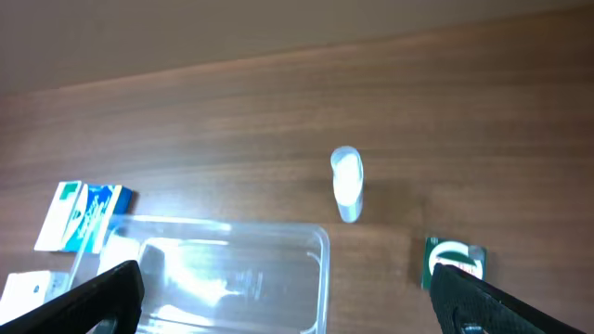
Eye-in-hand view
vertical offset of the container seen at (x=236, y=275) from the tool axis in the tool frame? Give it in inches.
9.5 down
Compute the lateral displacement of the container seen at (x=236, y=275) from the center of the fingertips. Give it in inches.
3.3 to the left
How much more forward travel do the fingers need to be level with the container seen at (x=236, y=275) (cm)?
24.6
